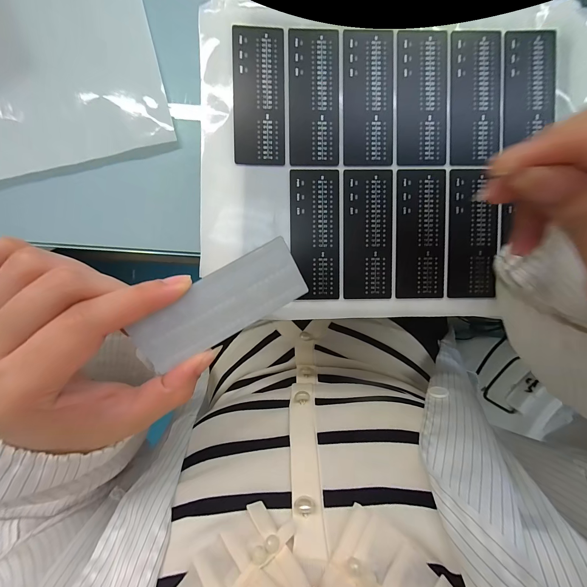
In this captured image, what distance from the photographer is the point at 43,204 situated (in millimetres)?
251

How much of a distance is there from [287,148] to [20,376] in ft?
0.632

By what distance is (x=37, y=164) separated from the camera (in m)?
0.249

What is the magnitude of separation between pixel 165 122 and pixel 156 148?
2.4 centimetres

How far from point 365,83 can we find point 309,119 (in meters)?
0.049

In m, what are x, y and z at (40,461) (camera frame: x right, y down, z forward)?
(-0.123, 0.081, 0.132)

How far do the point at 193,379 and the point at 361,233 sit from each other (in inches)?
5.83

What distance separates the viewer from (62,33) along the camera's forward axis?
0.238 m

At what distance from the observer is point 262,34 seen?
191 millimetres

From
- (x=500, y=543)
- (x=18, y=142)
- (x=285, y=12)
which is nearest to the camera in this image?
(x=500, y=543)

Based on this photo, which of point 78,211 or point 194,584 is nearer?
point 194,584

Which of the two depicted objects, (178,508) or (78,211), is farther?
(78,211)

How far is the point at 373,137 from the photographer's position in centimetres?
19.7

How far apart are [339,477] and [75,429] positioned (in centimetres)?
16.5

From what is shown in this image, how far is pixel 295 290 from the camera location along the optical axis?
157 mm

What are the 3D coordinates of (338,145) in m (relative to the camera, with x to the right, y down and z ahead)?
(0.033, -0.107, 0.197)

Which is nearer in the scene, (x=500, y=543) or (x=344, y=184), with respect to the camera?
(x=500, y=543)

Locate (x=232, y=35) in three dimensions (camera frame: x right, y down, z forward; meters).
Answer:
(-0.042, -0.178, 0.188)

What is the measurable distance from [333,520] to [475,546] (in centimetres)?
8.0

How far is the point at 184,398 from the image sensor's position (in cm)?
14.8

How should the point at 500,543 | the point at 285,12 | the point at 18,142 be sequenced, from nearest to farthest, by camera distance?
the point at 500,543 → the point at 285,12 → the point at 18,142

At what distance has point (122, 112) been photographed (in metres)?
0.240

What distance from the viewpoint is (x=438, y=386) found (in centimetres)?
26.1
